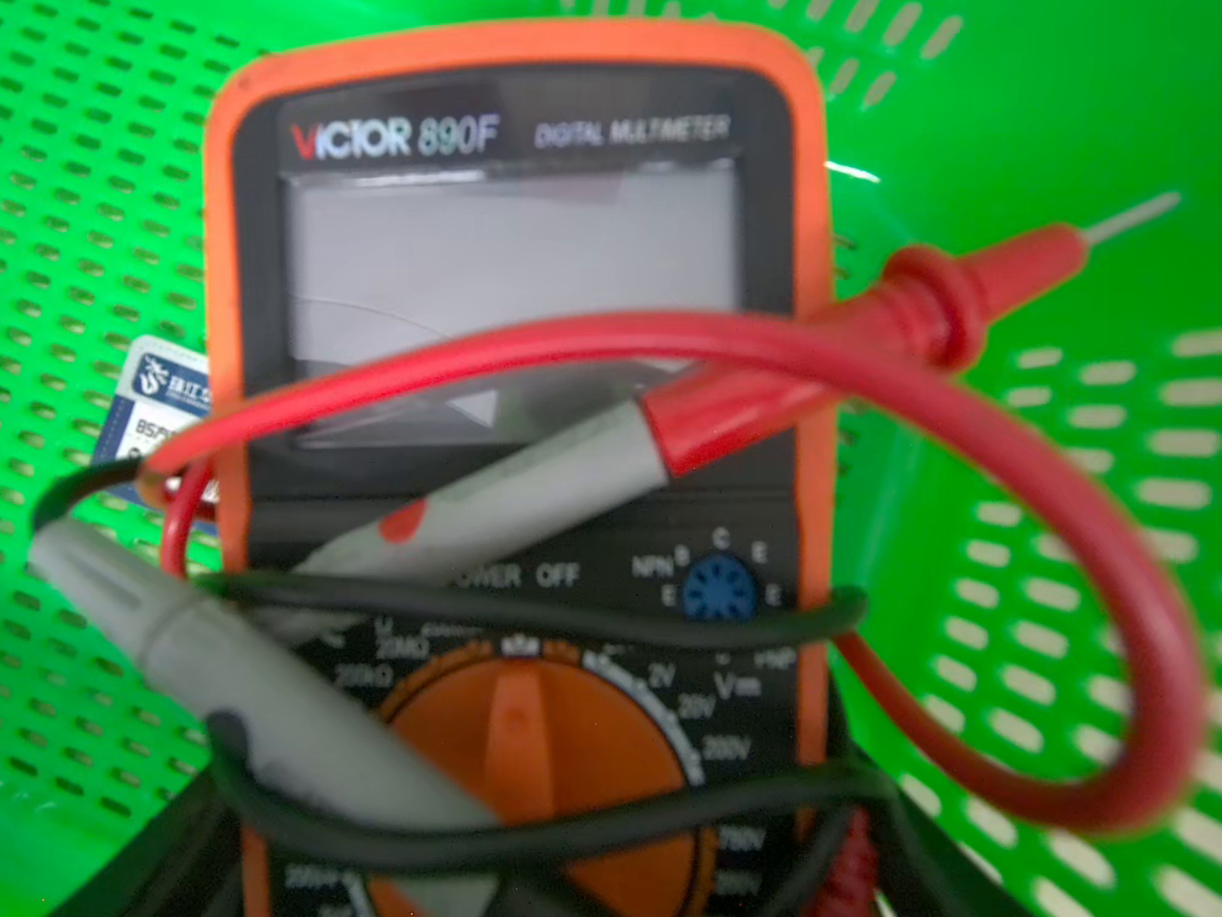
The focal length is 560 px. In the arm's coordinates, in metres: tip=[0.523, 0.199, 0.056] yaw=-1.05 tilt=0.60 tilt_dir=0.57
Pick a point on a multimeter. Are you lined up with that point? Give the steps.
Multimeter: at (467, 178)
Going straight down, the gripper lands at: (541, 737)
Error right in the picture ≈ -0.011 m
Error up in the picture ≈ 0.079 m
Picture right, in the arm's axes = (cos(yaw), sin(yaw)) = (cos(-1.05), sin(-1.05)) = (0.498, -0.867)
Picture up, in the arm's axes = (-sin(yaw), cos(yaw)) = (0.867, 0.498)
Move = error right × picture right + error up × picture up = -0.011 × (0.498, -0.867) + 0.079 × (0.867, 0.498) = (0.063, 0.049) m
New position = tip + move = (0.523, 0.199) + (0.063, 0.049) = (0.586, 0.248) m
Length of the move = √(0.063² + 0.049²) = 0.080 m
Lined up (within 0.02 m)? 0.080 ≥ 0.02, so no
